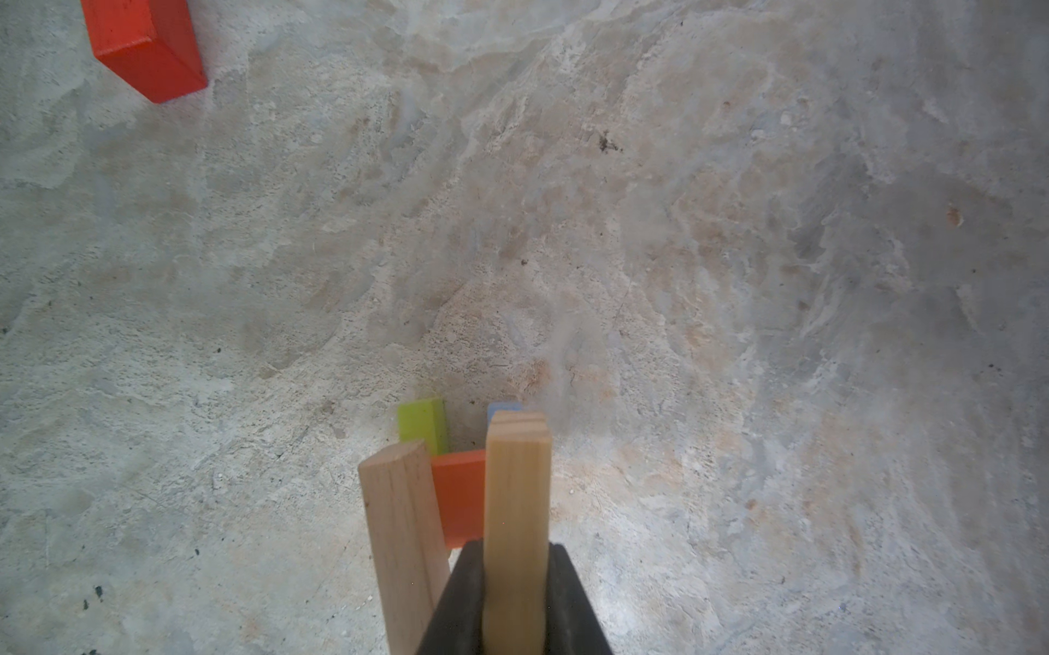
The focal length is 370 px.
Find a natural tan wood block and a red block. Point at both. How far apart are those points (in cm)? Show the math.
Natural tan wood block: pixel (522, 483), depth ≈ 8.0 cm
Red block: pixel (143, 42), depth ≈ 16.4 cm
Gap in the image plane ≈ 22.7 cm
Depth gap = 16.4 − 8.0 = 8.4 cm
Total distance = √(gap in the image plane² + depth gap²) = √(22.7² + 8.4²) = 24.2 cm
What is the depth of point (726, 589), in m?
0.173
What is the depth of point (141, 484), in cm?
18.0
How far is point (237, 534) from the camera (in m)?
0.178
